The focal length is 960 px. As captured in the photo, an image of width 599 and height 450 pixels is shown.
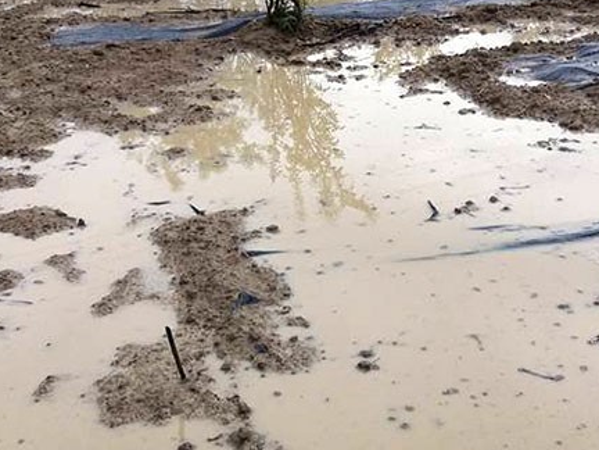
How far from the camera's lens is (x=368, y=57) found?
7.89 meters

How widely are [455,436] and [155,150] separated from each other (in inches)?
132

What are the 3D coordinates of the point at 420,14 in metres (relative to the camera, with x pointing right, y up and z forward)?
(1.12, 1.94, 8.78)

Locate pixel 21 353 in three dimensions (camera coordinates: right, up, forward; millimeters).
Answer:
(-1189, -549, 4209)

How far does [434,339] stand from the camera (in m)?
4.06

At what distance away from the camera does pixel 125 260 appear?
4.89 meters

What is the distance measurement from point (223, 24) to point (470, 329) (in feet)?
17.7

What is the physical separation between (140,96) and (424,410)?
427cm

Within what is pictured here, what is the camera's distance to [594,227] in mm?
4821

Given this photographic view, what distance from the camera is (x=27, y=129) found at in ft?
21.8

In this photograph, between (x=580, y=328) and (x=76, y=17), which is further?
(x=76, y=17)

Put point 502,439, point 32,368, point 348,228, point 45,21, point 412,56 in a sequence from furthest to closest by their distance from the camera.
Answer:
1. point 45,21
2. point 412,56
3. point 348,228
4. point 32,368
5. point 502,439

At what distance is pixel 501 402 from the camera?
12.0 feet

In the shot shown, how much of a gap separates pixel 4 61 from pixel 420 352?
5.47m

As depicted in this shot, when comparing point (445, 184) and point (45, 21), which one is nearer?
point (445, 184)

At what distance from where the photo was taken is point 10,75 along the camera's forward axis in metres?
7.83

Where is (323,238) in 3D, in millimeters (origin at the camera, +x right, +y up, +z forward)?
(128, -67, 4980)

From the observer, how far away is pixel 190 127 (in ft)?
21.7

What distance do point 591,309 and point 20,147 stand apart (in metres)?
3.89

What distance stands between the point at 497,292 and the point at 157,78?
4.08m

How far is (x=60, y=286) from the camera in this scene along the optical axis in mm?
4693

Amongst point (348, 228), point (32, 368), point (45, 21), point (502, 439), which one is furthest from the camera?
point (45, 21)
